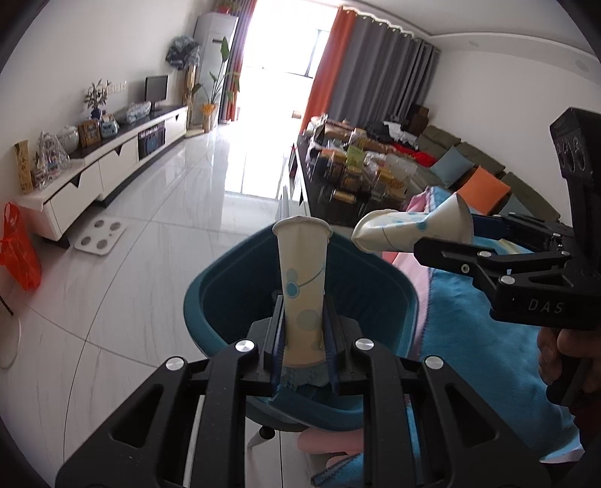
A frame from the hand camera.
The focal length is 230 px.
Can you tell how far the teal plastic waste bin seen at (232,285) is from the camera? Roughly is fine. Reply in plain English. Not visible? Then just say "N/A". -> The camera depth at the teal plastic waste bin seen at (232,285) is 0.2 m.
Tell me the distance between the spot at (204,323) and the spot at (121,193). Roughly is fine. Reply in plain English. -> A string stretched from the spot at (204,323) to the spot at (121,193) would measure 1.8 m.
